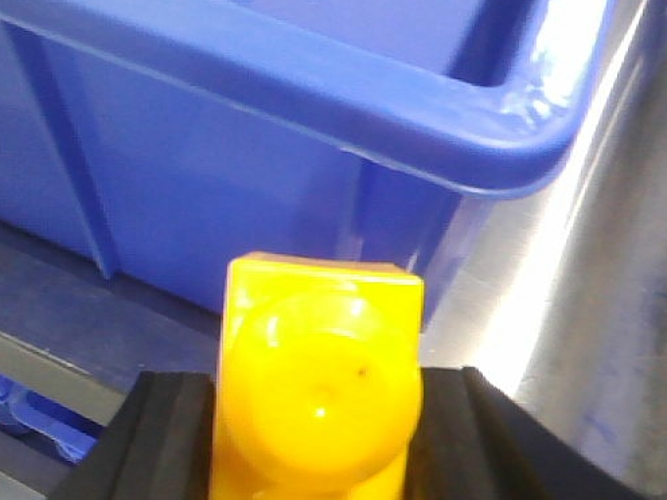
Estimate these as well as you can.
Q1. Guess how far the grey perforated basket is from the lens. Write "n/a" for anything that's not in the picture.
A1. n/a

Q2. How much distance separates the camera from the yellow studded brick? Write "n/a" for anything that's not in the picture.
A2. 3.5 inches

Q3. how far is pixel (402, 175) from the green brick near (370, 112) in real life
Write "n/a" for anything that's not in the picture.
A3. n/a

